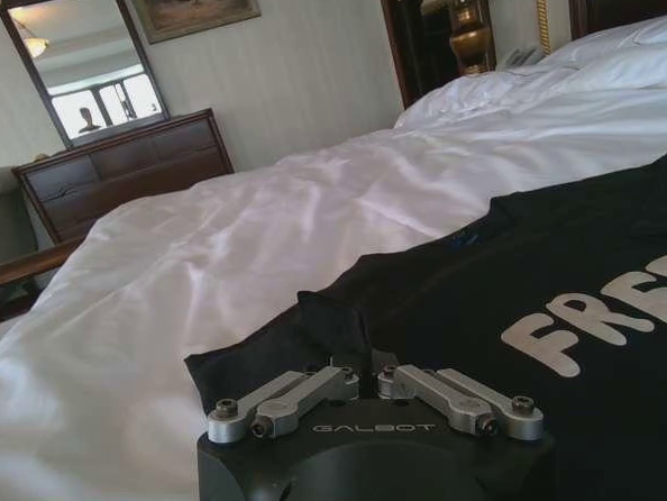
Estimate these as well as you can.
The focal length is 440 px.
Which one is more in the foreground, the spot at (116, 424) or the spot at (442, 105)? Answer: The spot at (116, 424)
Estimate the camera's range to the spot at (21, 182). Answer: 252 cm
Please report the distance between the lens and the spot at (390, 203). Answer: 59 cm
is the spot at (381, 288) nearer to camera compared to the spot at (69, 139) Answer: Yes
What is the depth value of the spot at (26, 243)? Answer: 278 cm
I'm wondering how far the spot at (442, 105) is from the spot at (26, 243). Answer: 266 cm
